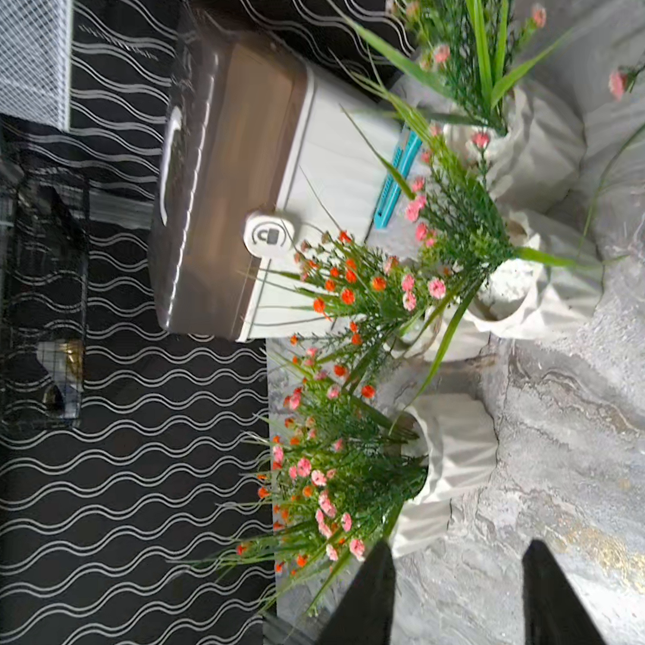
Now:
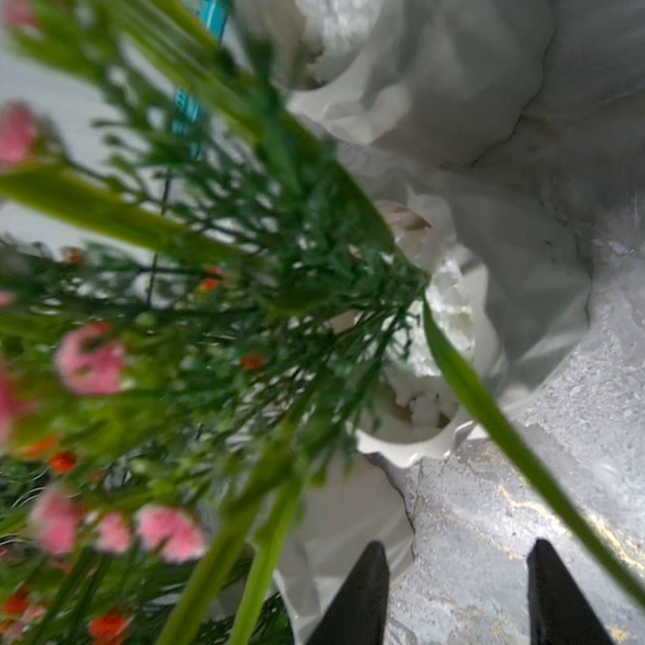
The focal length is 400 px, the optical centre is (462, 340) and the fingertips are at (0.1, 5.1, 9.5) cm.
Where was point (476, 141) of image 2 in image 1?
[547, 200]
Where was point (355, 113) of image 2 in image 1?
[490, 185]
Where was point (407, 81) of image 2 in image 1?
[512, 173]
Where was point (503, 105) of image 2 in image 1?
[559, 185]
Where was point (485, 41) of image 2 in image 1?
[548, 158]
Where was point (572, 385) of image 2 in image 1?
[595, 326]
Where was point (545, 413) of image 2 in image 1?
[580, 345]
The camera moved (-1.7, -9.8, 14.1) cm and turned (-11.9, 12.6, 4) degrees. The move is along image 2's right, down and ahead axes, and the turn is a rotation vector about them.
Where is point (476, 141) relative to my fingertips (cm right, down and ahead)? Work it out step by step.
Same point in image 1: (547, 200)
Lens distortion: small, but non-square pixels can throw off triangulation
Depth by eye ≈ 16.3 cm
Right of the camera ≈ 0.6 cm
Down from the camera ≈ -7.5 cm
From the fingertips = (right, down, depth) - fingertips = (0.6, -7.5, 16.3) - (0.1, 5.1, 9.5) = (0.5, -12.6, 6.8) cm
Between the fingers? no
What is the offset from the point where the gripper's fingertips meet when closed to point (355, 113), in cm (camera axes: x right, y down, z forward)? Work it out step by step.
Same point in image 1: (490, 185)
Lens distortion: small, but non-square pixels can throw off triangulation
Depth by eye ≈ 12.5 cm
Right of the camera ≈ -3.3 cm
Down from the camera ≈ -6.6 cm
From the fingertips = (right, down, depth) - fingertips = (-3.3, -6.6, 12.5) - (0.1, 5.1, 9.5) = (-3.4, -11.7, 3.0) cm
Between the fingers? no
